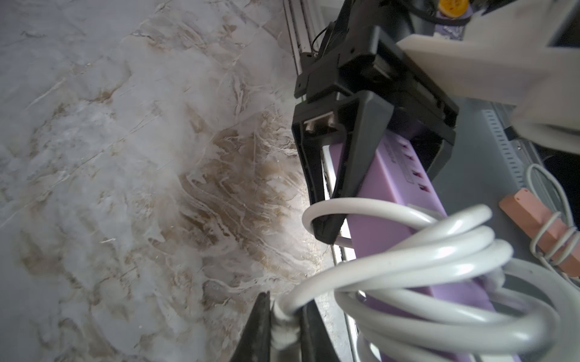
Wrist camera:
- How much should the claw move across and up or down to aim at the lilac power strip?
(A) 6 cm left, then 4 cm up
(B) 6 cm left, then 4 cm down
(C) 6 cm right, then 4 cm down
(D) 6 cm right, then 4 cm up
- D
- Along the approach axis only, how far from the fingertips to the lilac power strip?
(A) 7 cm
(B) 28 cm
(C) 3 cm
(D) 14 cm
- C
